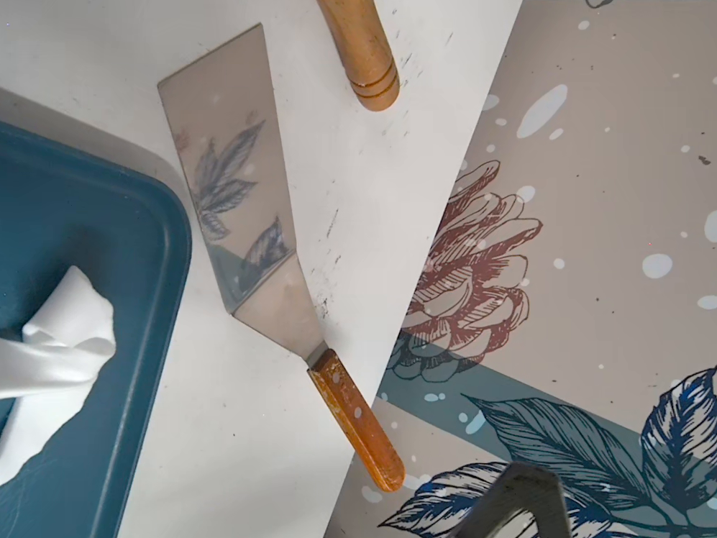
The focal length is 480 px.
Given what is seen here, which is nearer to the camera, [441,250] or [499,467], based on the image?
[499,467]

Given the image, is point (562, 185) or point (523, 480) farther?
point (562, 185)

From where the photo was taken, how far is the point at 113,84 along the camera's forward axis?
0.604 ft

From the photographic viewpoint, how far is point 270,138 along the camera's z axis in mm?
278

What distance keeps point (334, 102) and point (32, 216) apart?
20.8 centimetres

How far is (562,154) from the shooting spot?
23.78 inches

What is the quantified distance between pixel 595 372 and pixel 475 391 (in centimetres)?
12.0

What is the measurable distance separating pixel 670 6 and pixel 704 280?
0.880 feet

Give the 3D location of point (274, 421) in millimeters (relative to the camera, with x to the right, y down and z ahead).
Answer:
(-69, 115, 377)

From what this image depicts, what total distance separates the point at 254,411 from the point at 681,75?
53.1cm

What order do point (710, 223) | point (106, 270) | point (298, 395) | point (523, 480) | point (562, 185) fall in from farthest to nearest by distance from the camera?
point (562, 185) → point (710, 223) → point (298, 395) → point (106, 270) → point (523, 480)

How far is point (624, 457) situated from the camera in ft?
1.750

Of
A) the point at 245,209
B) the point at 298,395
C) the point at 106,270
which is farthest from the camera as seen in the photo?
the point at 298,395

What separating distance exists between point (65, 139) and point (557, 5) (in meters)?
0.616

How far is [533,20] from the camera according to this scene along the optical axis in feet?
2.111

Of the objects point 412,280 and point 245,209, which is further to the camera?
point 412,280

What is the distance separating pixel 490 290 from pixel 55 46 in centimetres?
52.6

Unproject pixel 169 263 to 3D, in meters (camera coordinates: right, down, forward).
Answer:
(-0.094, -0.003, 0.227)

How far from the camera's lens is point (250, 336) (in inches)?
12.41

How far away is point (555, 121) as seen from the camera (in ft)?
2.016

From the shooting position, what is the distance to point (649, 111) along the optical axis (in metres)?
0.579

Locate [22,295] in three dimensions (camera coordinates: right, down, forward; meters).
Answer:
(-0.130, 0.009, 0.166)

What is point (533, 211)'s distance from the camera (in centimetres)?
60.6
